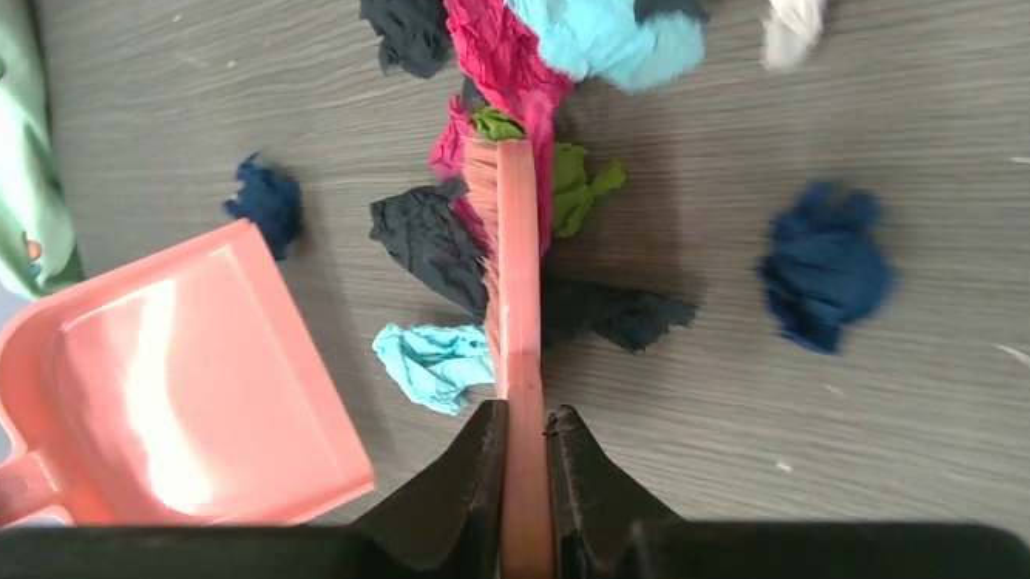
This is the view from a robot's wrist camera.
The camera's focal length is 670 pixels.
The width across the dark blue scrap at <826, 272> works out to 3.2cm.
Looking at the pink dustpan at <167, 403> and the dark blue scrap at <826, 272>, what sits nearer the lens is the dark blue scrap.
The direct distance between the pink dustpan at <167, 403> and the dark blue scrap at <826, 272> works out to 28.7cm.
